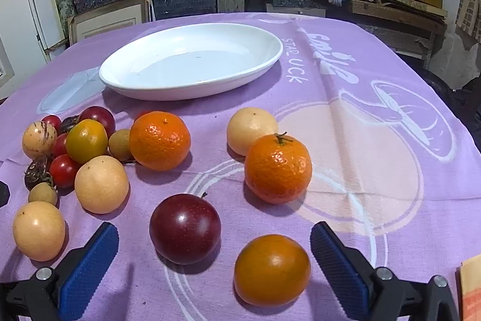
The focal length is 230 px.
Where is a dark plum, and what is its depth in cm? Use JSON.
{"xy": [184, 228], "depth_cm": 11.6}
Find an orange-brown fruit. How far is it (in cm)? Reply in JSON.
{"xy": [272, 270], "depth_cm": 9.6}
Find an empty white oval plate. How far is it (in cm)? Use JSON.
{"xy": [190, 60], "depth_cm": 32.8}
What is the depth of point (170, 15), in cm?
124.0
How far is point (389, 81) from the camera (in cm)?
27.1
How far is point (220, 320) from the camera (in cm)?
10.7
